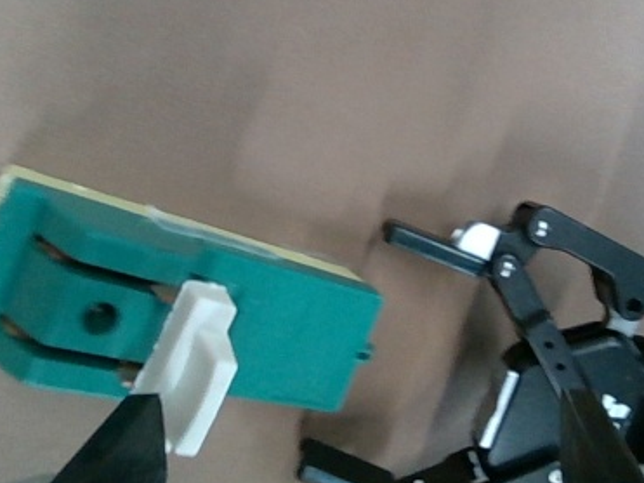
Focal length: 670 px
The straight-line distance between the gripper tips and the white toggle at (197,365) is 0.04m.
